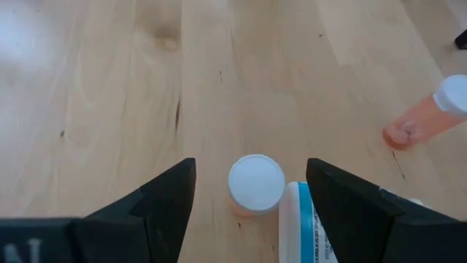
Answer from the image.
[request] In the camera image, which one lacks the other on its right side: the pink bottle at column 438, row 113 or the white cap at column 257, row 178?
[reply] the pink bottle
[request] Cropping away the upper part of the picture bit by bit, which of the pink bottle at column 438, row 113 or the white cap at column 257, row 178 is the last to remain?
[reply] the white cap
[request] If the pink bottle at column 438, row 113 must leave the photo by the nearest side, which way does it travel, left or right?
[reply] right
